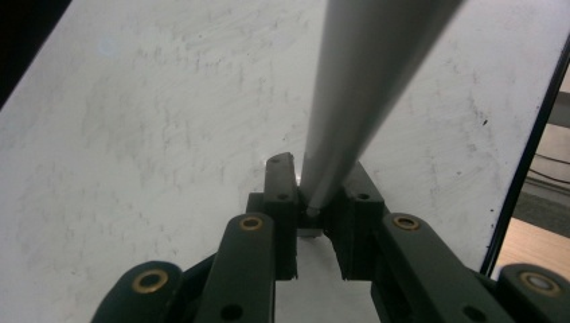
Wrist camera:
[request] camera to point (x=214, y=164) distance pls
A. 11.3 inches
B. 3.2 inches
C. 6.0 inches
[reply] C.
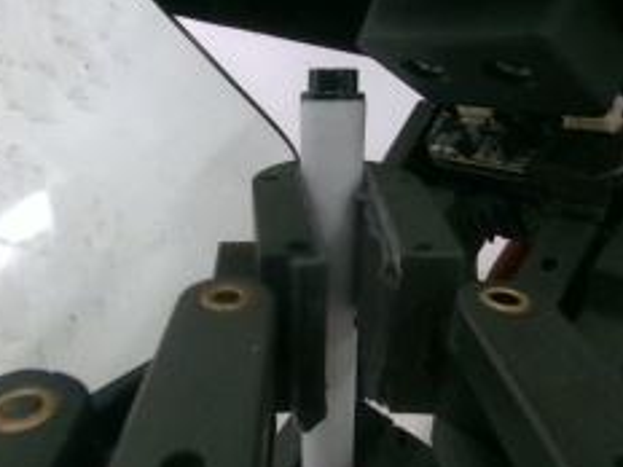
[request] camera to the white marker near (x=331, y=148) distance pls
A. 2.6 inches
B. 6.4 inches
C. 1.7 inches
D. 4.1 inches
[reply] D.
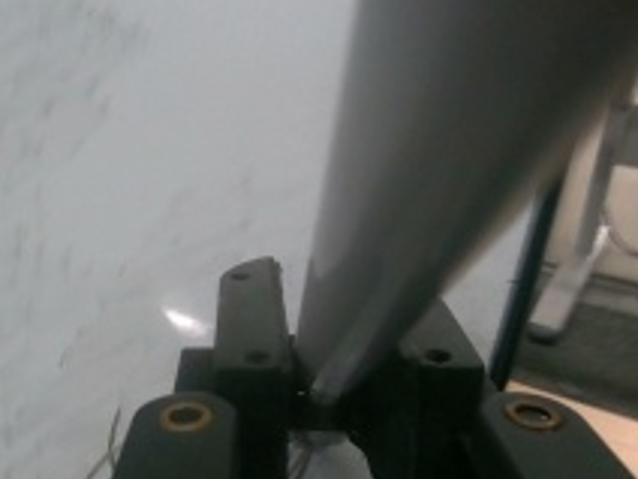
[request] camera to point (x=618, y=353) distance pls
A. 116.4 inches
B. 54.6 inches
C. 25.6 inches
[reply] B.
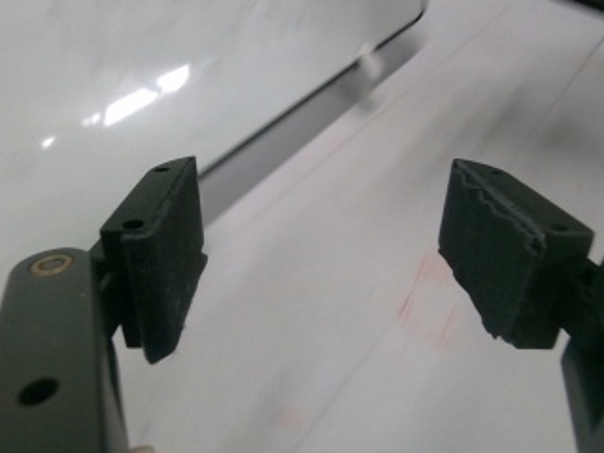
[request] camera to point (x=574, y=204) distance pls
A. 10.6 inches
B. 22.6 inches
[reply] A.
